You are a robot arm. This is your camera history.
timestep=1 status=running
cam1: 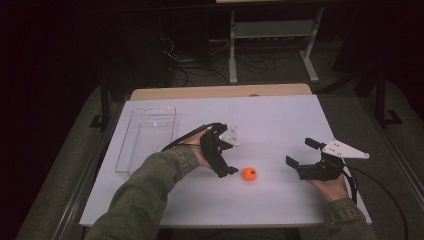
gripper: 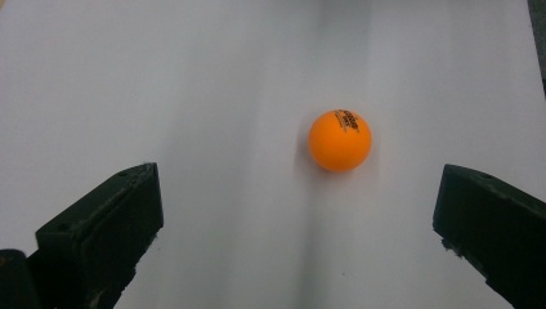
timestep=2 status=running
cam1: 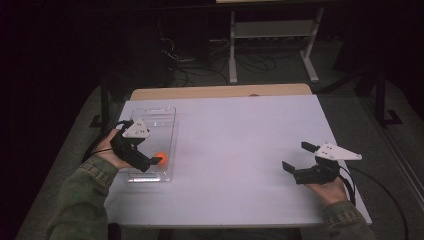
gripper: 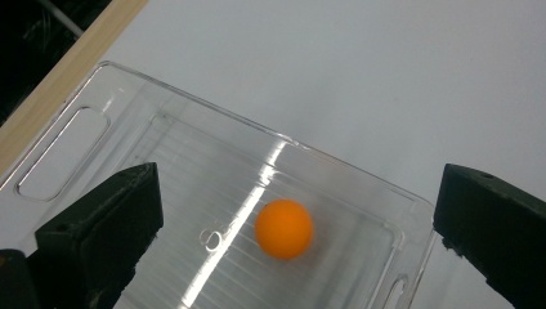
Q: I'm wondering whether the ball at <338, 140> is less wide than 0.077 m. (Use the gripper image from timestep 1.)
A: yes
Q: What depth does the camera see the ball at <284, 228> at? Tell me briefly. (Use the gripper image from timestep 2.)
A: The ball at <284, 228> is at a depth of 0.181 m.
